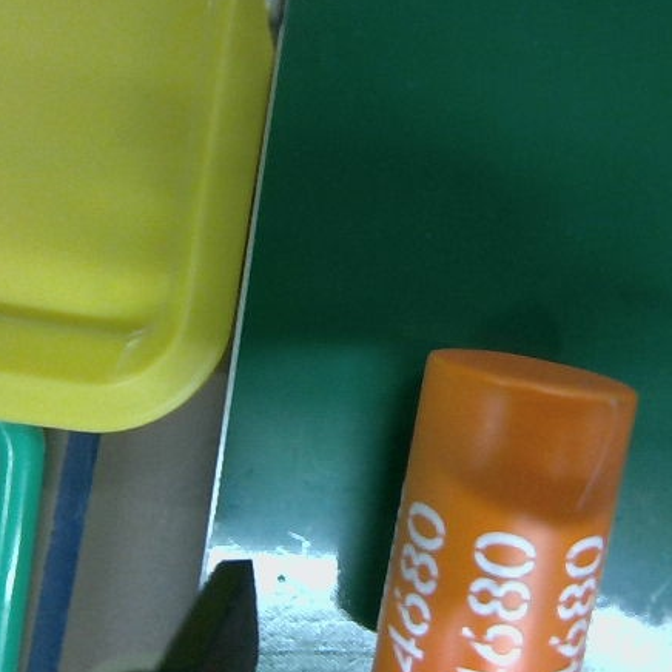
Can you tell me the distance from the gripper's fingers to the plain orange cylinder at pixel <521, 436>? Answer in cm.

About 4.7 cm.

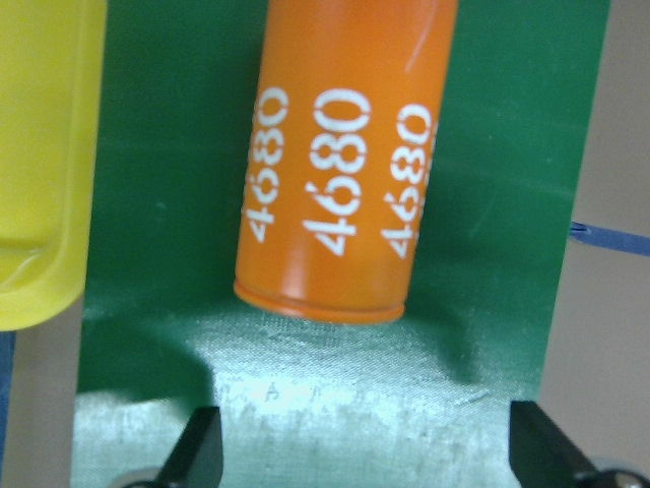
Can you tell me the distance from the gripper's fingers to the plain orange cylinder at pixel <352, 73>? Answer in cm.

About 11.1 cm.

